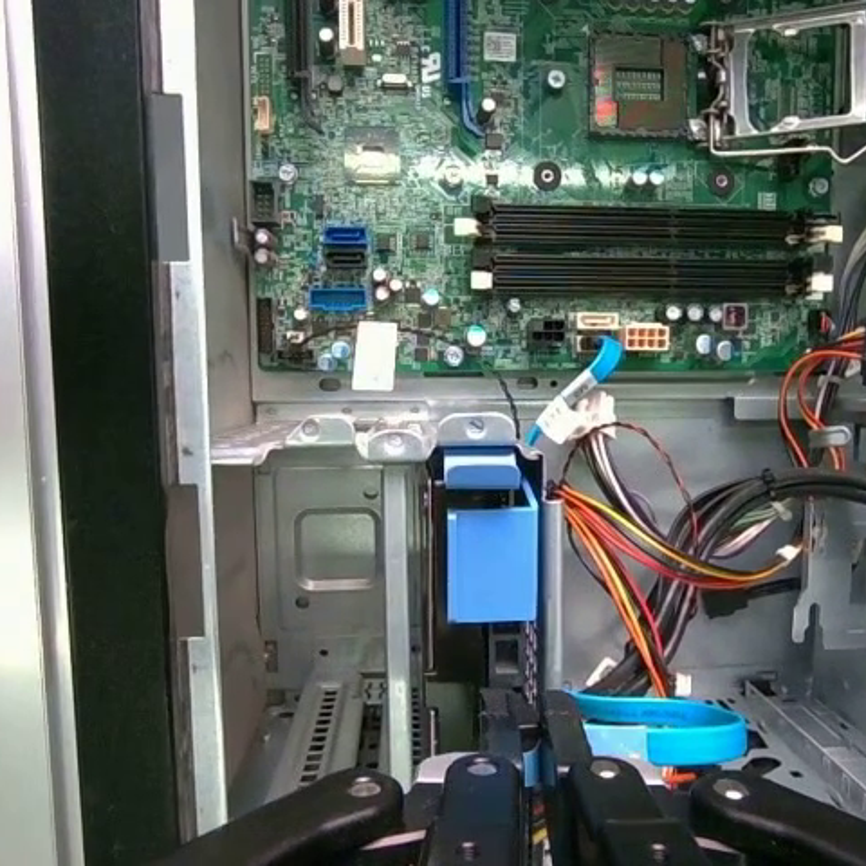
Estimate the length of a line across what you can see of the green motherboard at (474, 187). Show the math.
True size ≈ 24.2 cm
Edge pixels: (251, 187), (829, 187)
Apparent size = 829 − 251 = 578 px
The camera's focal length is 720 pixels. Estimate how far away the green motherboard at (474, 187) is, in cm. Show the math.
Depth = focal length × true size ÷ apparent size = 720 × 24.2 ÷ 578 = 30.1 cm
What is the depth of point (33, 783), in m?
0.315
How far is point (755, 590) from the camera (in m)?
0.329
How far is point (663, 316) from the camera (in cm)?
30.0
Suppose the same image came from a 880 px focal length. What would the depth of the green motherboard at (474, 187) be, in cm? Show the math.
Depth = focal length × true size ÷ apparent size = 880 × 24.2 ÷ 578 = 36.8 cm
